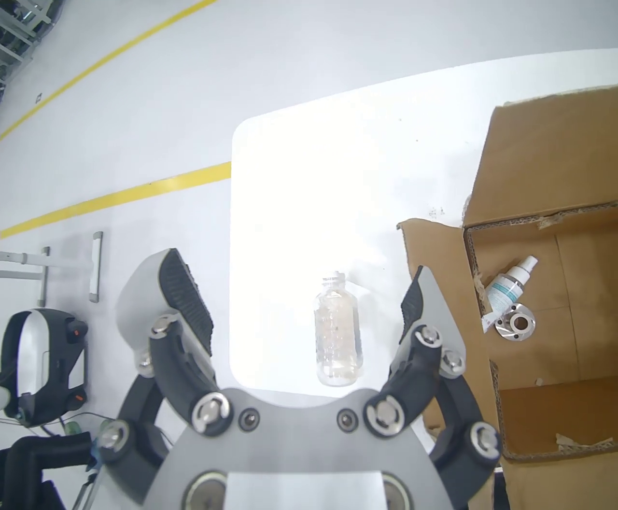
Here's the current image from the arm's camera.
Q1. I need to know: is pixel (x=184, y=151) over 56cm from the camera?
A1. Yep.

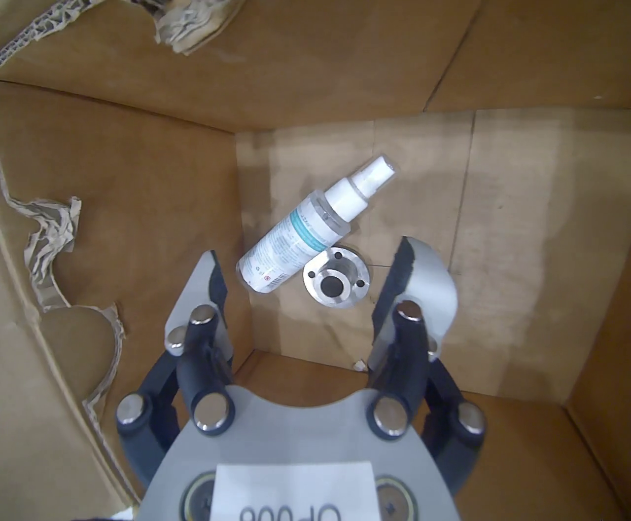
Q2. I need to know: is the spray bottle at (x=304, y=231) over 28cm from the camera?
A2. Nope.

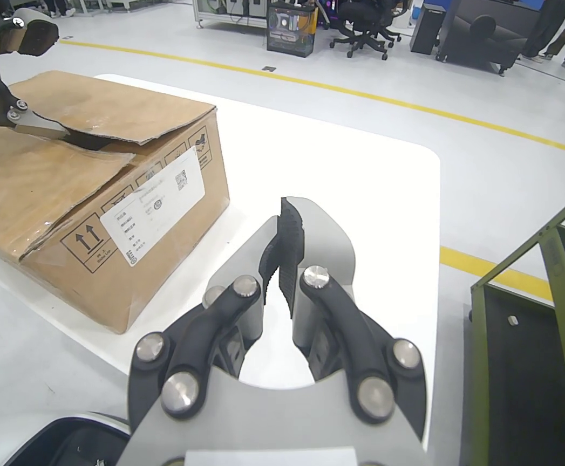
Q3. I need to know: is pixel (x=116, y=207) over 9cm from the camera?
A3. Yep.

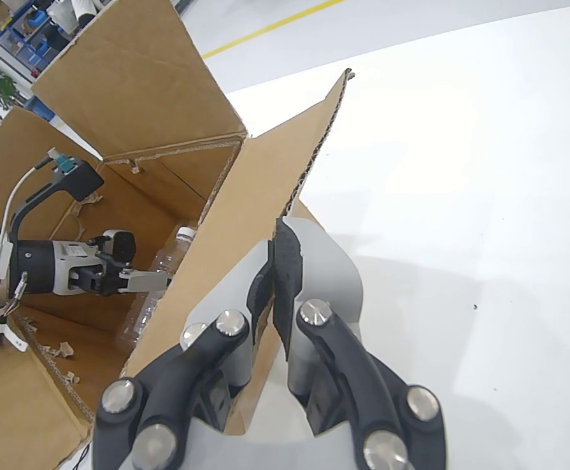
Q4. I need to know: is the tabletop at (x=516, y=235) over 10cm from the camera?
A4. Yep.

